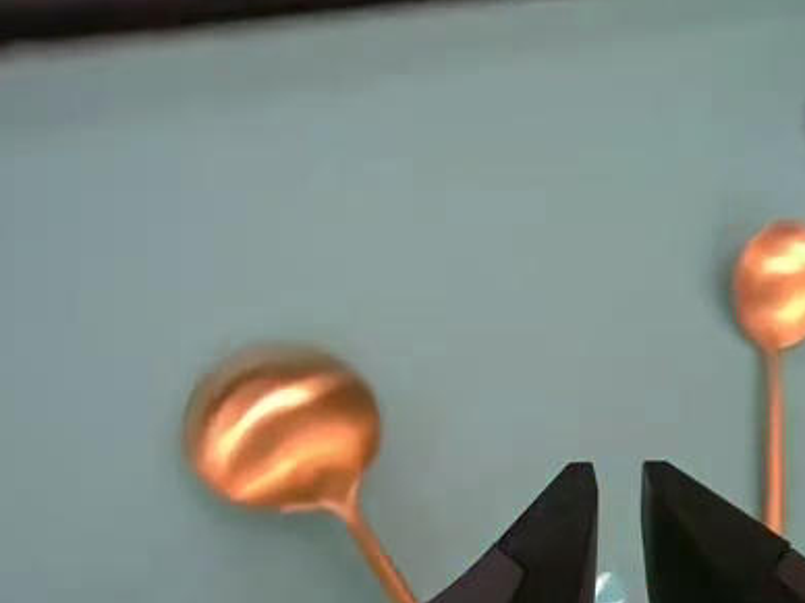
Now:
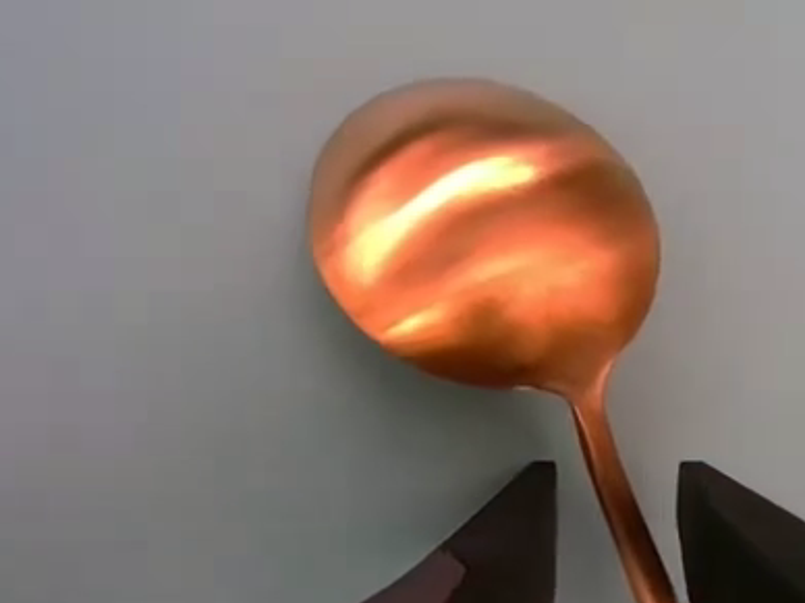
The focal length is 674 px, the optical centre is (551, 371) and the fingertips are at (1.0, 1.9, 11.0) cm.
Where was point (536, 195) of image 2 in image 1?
[310, 407]
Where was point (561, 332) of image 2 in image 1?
[327, 476]
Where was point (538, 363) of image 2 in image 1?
[320, 498]
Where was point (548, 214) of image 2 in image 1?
[318, 416]
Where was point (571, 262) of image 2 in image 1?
[330, 439]
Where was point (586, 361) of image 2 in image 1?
[342, 486]
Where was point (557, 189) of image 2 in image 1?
[321, 402]
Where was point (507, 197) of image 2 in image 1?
[294, 410]
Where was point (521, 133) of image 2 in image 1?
[295, 380]
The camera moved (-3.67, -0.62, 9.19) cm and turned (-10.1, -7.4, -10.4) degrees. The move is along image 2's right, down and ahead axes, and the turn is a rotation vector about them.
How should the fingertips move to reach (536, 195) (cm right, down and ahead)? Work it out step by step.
Match in image 1: (310, 407)
Lens distortion: small
With the camera's turn undone = (310, 407) rotated by (10.1, 7.4, 10.4) degrees = (410, 254)
Parallax in x = 410 - 536 = -126 px
Pixels from centre = 410 - 551 = -141 px
Depth = (focal length · move right - pixels from centre · move ahead) / parallax = (674 · (-3.67) - (-141) · 9.19) / (-126) = (-2473.58 - (-1295.79)) / (-126) = -1177.79 / (-126) = 9.3 cm
Right of the camera = (x - centre x) · depth / focal length = (536 - 551) · 9.3 / 674 = -0.2 cm
Down from the camera = (y - centre y) · depth / focal length = (195 - 371) · 9.3 / 674 = -2.4 cm
From the fingertips = (right, down, depth) - fingertips = (-0.2, -2.4, 9.3) - (1.0, 1.9, 11.0) = (-1.2, -4.3, -1.7) cm
Would the fingertips close on that exact spot? no
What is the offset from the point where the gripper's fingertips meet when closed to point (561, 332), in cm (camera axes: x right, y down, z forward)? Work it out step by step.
Match in image 1: (327, 476)
Lens distortion: small
With the camera's turn undone = (327, 476) rotated by (10.1, 7.4, 10.4) degrees = (417, 323)
Parallax in x = 417 - 561 = -144 px
Pixels from centre = 417 - 551 = -134 px
Depth = (focal length · move right - pixels from centre · move ahead) / parallax = (674 · (-3.67) - (-134) · 9.19) / (-144) = (-2473.58 - (-1231.46)) / (-144) = -1242.12 / (-144) = 8.6 cm
Right of the camera = (x - centre x) · depth / focal length = (561 - 551) · 8.6 / 674 = 0.1 cm
Down from the camera = (y - centre y) · depth / focal length = (332 - 371) · 8.6 / 674 = -0.5 cm
From the fingertips = (right, down, depth) - fingertips = (0.1, -0.5, 8.6) - (1.0, 1.9, 11.0) = (-0.9, -2.4, -2.4) cm
Would the fingertips close on that exact spot? no
